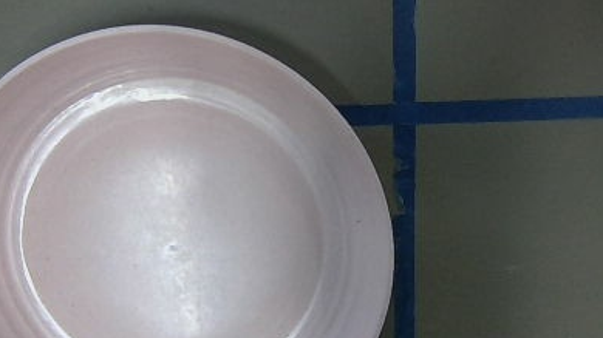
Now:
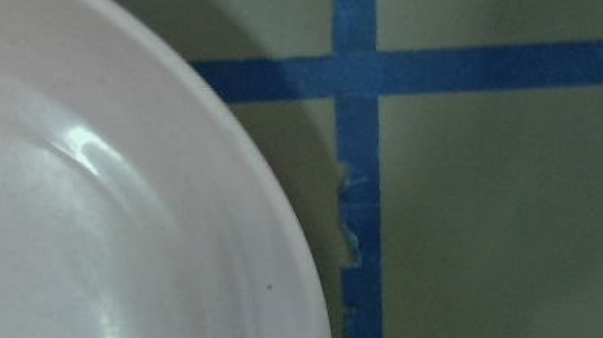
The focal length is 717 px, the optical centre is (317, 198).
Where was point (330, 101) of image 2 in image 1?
[390, 126]
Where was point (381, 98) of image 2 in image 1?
[417, 125]
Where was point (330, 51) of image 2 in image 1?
[391, 101]
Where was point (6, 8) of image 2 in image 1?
[240, 78]
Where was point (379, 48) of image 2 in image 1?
[416, 100]
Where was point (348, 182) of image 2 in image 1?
[399, 169]
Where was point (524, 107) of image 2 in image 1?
[489, 131]
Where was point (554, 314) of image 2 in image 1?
[507, 243]
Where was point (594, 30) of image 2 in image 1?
[523, 93]
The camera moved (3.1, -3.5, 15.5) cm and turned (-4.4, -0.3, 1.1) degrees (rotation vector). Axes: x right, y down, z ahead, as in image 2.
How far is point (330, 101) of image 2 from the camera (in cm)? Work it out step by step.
In image 1: (390, 126)
Lens distortion: small
Corrected for the turn = (390, 126) rotated by (4.4, 0.3, -1.1) degrees = (393, 68)
Parallax in x = 393 - 330 = 63 px
Pixels from centre = 393 - 317 = 76 px
Depth = (focal length * move right - pixels from centre * move ahead) / parallax = (717 * 3.1 - 76 * 15.5) / 63 = (2222.7 - 1178) / 63 = 1044.7 / 63 = 16.6 cm
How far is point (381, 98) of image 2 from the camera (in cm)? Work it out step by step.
In image 1: (417, 125)
Lens distortion: small
Corrected for the turn = (417, 125) rotated by (4.4, 0.3, -1.1) degrees = (420, 67)
Parallax in x = 420 - 381 = 39 px
Pixels from centre = 420 - 317 = 103 px
Depth = (focal length * move right - pixels from centre * move ahead) / parallax = (717 * 3.1 - 103 * 15.5) / 39 = (2222.7 - 1596.5) / 39 = 626.2 / 39 = 16.1 cm
